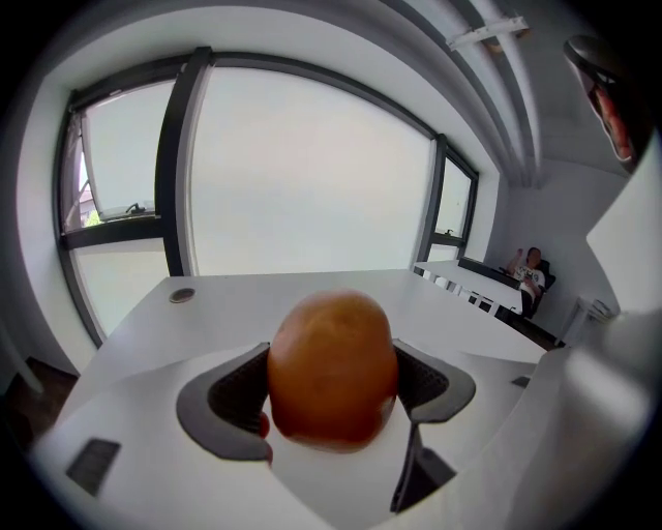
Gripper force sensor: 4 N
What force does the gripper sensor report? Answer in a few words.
4 N
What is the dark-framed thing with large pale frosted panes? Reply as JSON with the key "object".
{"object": "window"}
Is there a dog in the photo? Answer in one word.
No
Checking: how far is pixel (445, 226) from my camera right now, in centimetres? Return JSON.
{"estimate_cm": 131.8}
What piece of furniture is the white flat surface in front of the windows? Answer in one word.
Table
